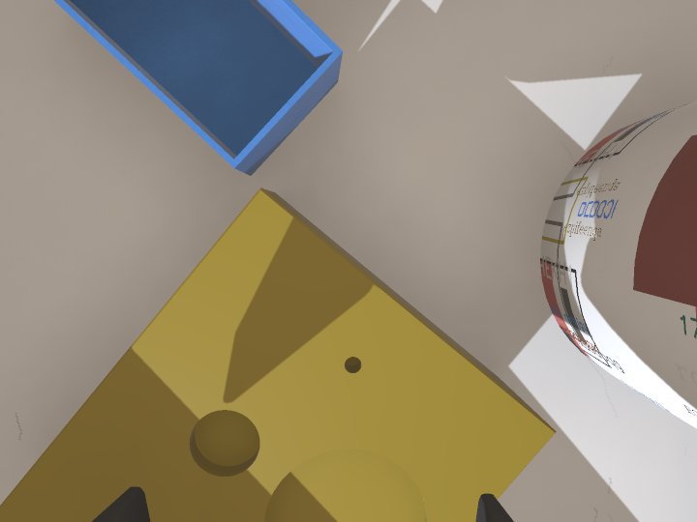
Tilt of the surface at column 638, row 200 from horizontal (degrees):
89
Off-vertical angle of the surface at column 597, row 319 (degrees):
2
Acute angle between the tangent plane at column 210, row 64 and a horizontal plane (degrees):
0
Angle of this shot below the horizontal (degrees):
83
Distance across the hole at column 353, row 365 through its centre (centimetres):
0.5
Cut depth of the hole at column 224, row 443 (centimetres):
0.6
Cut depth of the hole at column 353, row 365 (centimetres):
0.7
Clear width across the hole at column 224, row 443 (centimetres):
2.0
